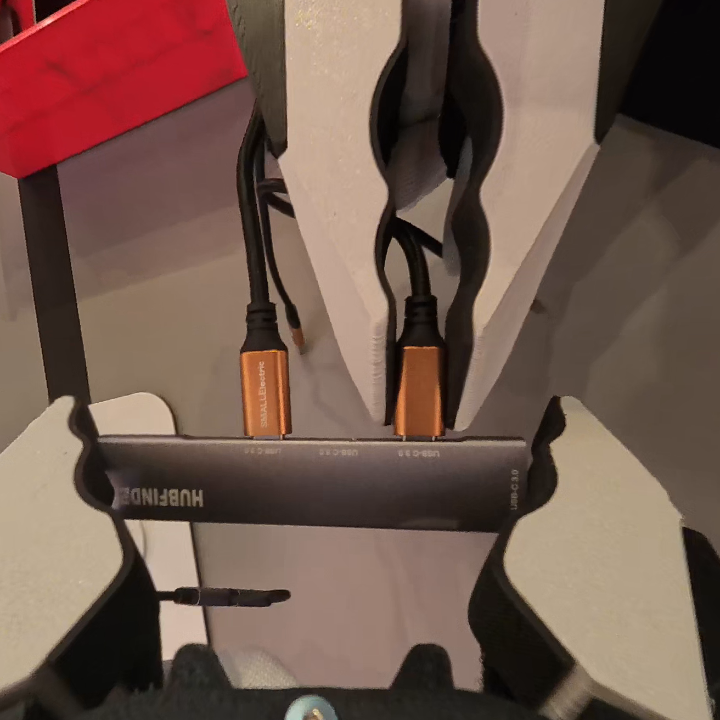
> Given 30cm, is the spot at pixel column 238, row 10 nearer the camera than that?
yep
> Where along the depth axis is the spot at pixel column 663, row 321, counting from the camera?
I'd estimate 26.8cm.
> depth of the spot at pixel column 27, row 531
Estimated at 6.7cm.
